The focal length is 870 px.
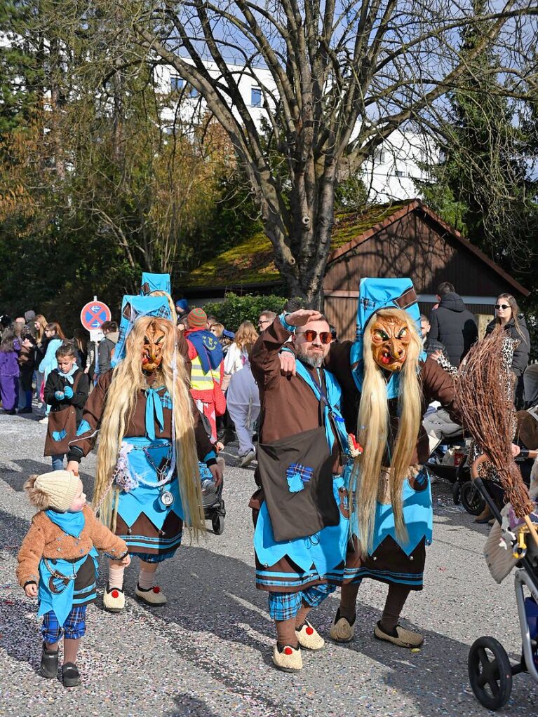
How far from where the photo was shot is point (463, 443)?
9195 mm

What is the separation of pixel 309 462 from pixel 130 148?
21428mm

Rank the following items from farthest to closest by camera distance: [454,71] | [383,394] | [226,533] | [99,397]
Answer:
[454,71] → [226,533] → [99,397] → [383,394]

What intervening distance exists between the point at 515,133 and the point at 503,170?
73 centimetres

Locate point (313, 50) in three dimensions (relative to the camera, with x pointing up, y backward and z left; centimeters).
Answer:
(561, -1580, -81)

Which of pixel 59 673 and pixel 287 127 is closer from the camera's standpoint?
pixel 59 673

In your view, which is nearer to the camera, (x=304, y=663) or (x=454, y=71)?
(x=304, y=663)

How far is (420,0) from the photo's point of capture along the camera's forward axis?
14531 millimetres

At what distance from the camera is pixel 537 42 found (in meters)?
14.4

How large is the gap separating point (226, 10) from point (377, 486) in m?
13.9

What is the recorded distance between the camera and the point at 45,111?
26.6 metres

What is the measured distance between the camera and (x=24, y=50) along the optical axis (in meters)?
31.2

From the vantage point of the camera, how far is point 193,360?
10.1 meters

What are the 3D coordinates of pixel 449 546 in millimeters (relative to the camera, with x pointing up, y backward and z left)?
(-1608, -7418, -1542)

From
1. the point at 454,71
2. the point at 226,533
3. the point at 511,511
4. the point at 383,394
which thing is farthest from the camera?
the point at 454,71

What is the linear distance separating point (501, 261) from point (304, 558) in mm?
24688

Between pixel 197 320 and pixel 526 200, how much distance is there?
9411 mm

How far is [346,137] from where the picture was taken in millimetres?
15867

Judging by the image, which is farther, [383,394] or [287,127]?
[287,127]

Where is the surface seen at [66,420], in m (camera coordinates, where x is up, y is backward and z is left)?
(-0.67, -9.25, 2.16)

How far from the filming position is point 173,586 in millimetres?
6094

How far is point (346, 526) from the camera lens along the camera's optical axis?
15.7 feet

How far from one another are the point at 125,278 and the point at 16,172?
19.8ft
